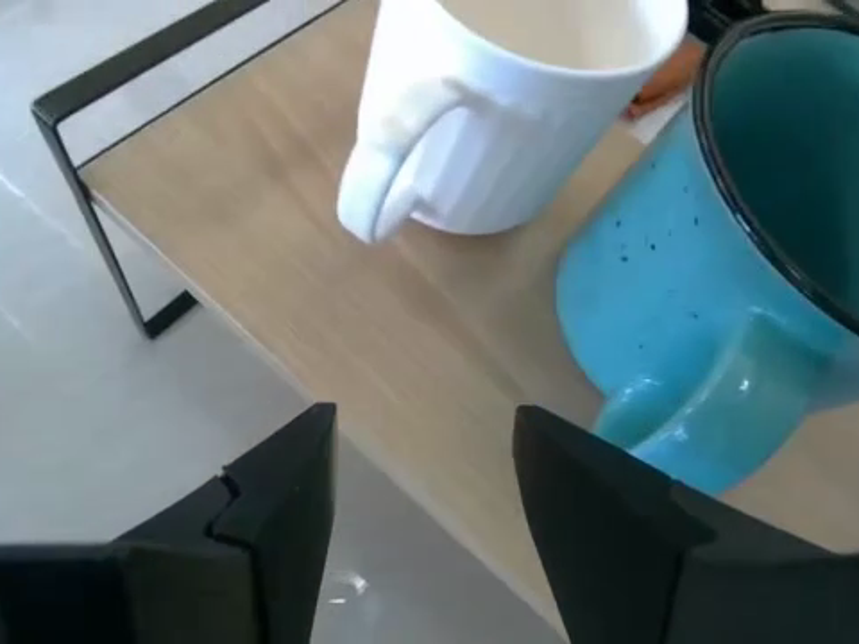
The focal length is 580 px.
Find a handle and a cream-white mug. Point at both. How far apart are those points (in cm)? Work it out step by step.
Handle: pixel (376, 206), depth ~ 15.9 cm
Cream-white mug: pixel (507, 77), depth ~ 14.8 cm
Difference in the image plane ~ 4.5 cm
Depth difference = 15.9 - 14.8 = 1.1 cm
Straight-line distance = sqrt(difference in the image plane**2 + depth difference**2) = sqrt(4.5**2 + 1.1**2) = 4.6 cm
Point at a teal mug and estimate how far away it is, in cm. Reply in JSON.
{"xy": [750, 278], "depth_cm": 13.7}
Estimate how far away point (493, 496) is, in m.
0.193
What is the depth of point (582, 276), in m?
0.204
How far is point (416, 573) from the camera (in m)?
0.321
